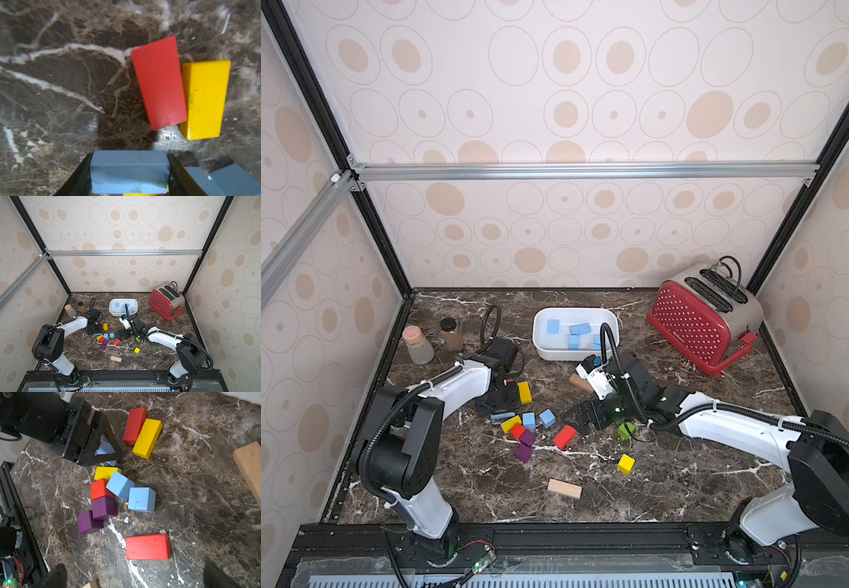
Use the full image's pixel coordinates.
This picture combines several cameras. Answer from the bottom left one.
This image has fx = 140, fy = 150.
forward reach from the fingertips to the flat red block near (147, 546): 76 mm
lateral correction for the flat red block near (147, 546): right
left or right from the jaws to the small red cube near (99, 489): left
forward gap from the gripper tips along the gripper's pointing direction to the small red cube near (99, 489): 145 mm
